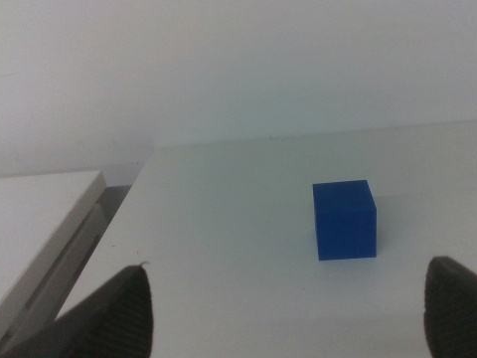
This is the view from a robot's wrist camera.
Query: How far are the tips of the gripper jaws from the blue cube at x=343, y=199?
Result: 26.9 centimetres away.
